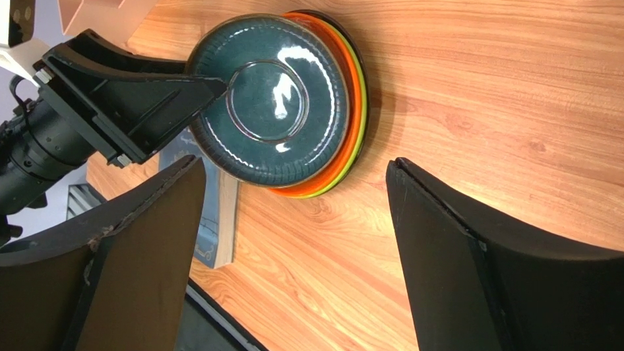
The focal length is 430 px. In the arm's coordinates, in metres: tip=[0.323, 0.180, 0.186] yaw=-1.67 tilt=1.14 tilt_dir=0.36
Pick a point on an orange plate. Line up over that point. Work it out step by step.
Orange plate: at (315, 184)
Where the gripper would land: (481, 155)
Error right in the picture: about -0.119 m
Error up in the picture: about -0.023 m
Picture right, in the arm's axes = (cos(yaw), sin(yaw)) = (cos(-1.67), sin(-1.67)) = (-0.099, -0.995)
Picture up, in the arm's axes = (-sin(yaw), cos(yaw)) = (0.995, -0.099)
Move = error right * picture right + error up * picture up = -0.119 * (-0.099, -0.995) + (-0.023) * (0.995, -0.099) = (-0.011, 0.121) m
Goal = tip + move = (0.323, 0.180) + (-0.011, 0.121) = (0.312, 0.301) m
Length of the move = sqrt((-0.011)^2 + 0.121^2) = 0.121 m
Lined up before the move (within 0.02 m)? 0.121 >= 0.02, so no
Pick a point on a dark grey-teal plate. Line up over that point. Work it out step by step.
Dark grey-teal plate: at (268, 131)
Where the gripper would land: (481, 155)
Error right in the picture: about -0.150 m
Error up in the picture: about 0.019 m
Picture right, in the arm's axes = (cos(yaw), sin(yaw)) = (cos(-1.67), sin(-1.67)) = (-0.099, -0.995)
Picture up, in the arm's axes = (-sin(yaw), cos(yaw)) = (0.995, -0.099)
Move = error right * picture right + error up * picture up = -0.150 * (-0.099, -0.995) + 0.019 * (0.995, -0.099) = (0.034, 0.147) m
Goal = tip + move = (0.323, 0.180) + (0.034, 0.147) = (0.357, 0.327) m
Length of the move = sqrt(0.034^2 + 0.147^2) = 0.151 m
Lined up before the move (within 0.02 m)? 0.151 >= 0.02, so no
